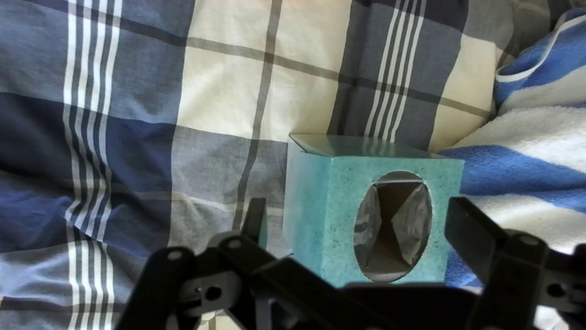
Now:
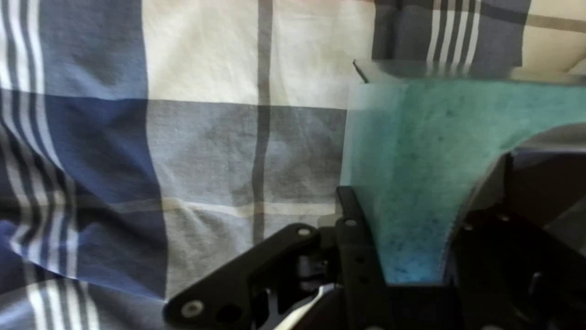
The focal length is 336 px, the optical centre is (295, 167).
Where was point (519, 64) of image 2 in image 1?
[431, 130]
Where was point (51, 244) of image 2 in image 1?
[91, 215]
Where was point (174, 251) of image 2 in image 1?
[174, 230]
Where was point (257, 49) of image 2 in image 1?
[256, 104]
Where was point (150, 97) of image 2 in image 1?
[178, 124]
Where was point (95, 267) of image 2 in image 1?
[118, 235]
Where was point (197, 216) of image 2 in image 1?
[195, 207]
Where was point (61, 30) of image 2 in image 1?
[127, 74]
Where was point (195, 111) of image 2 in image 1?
[207, 137]
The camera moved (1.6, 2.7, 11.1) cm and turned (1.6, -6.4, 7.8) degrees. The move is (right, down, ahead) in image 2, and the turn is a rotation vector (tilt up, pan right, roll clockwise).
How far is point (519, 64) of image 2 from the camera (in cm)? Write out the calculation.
Same point in image 1: (431, 130)
Lens distortion: small
Without the rotation = (431, 130) rotated by (-1.6, 6.4, -7.8) degrees = (470, 116)
Shift in y = 116 - 64 = 52 px
Pixels from centre = 116 - 167 = -51 px
Depth = (focal length × move down - pixels from centre × move ahead) / shift = (336 × 2.7 - (-51) × 11.1) / 52 = (907.2 - (-566.1)) / 52 = 1473.3 / 52 = 28.3 cm
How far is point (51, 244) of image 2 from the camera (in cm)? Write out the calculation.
Same point in image 1: (91, 215)
Lens distortion: small
Without the rotation = (91, 215) rotated by (-1.6, 6.4, -7.8) degrees = (147, 245)
Shift in x = 147 - 51 = 96 px
Pixels from centre = 147 - 295 = -148 px
Depth = (focal length × move right - pixels from centre × move ahead) / shift = (336 × 1.6 - (-148) × 11.1) / 96 = (537.6 - (-1642.8)) / 96 = 2180.4 / 96 = 22.7 cm
